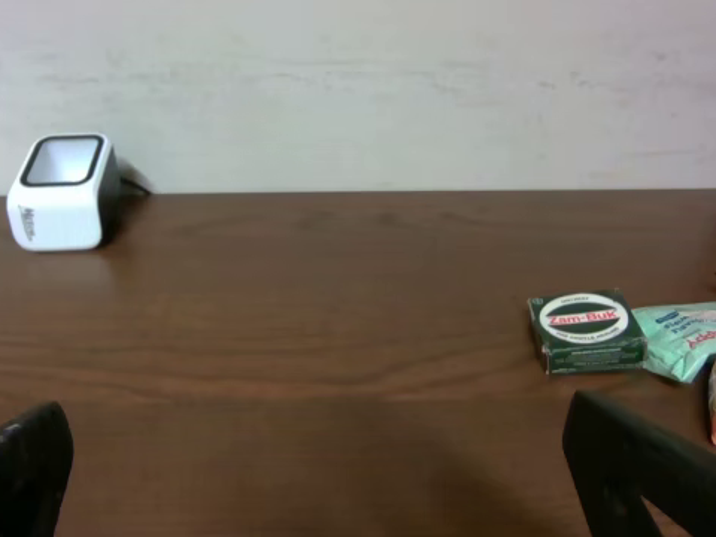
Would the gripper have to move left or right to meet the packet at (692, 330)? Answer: right
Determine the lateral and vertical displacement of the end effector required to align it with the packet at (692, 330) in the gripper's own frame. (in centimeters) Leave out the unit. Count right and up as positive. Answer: [27, -11]
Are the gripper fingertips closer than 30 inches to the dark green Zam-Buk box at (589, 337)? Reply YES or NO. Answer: YES
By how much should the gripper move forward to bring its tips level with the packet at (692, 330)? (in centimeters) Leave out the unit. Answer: 22
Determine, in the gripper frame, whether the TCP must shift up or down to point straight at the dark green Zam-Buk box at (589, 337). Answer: down
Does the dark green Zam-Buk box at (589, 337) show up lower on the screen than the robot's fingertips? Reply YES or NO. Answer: NO
